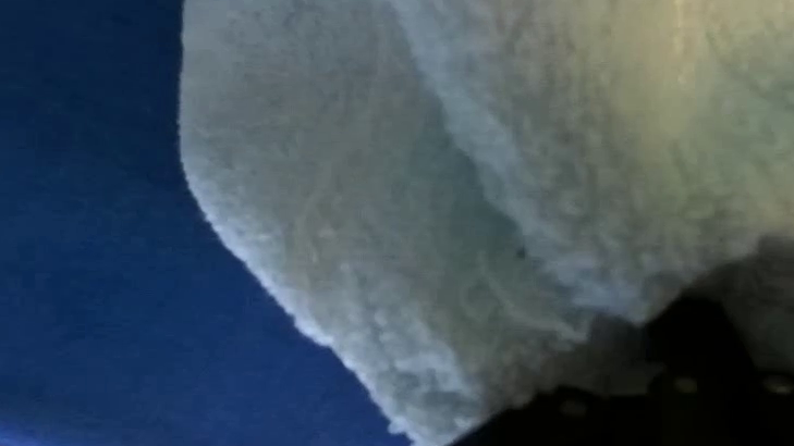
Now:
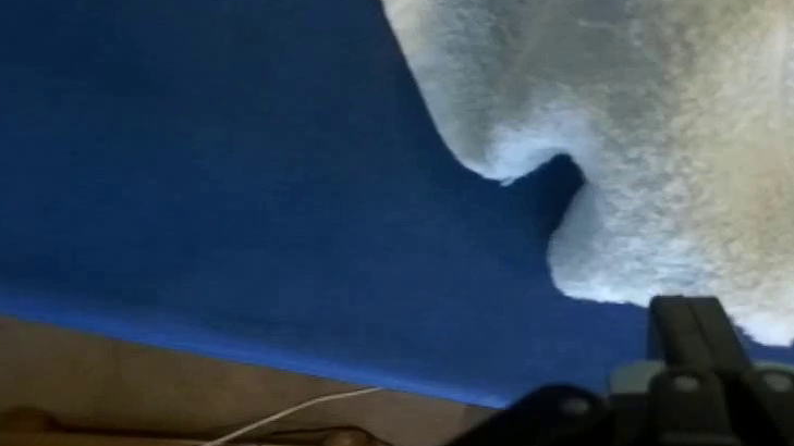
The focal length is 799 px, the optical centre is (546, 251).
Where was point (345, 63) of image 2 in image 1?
[89, 15]
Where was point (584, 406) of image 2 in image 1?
on the gripper
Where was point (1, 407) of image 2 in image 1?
out of view
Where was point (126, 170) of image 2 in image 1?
out of view
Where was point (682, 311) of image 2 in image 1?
on the gripper
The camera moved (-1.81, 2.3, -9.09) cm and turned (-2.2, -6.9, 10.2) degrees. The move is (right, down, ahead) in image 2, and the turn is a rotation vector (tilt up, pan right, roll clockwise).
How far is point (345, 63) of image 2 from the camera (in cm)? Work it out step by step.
Same point in image 1: (89, 15)
Lens distortion: small
With the camera's turn undone = (89, 15) rotated by (2.2, 6.9, -10.2) degrees = (170, 69)
Parallax in x = 170 - 345 = -175 px
Pixels from centre = 170 - 546 = -376 px
Depth = (focal length * move right - pixels from centre * move ahead) / parallax = (799 * (-1.81) - (-376) * (-9.09)) / (-175) = (-1446.19 - 3417.84) / (-175) = -4864.03 / (-175) = 27.8 cm
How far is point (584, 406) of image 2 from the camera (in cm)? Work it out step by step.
Same point in image 1: it moves with the camera, so can't triangulate
Depth: about 11.9 cm
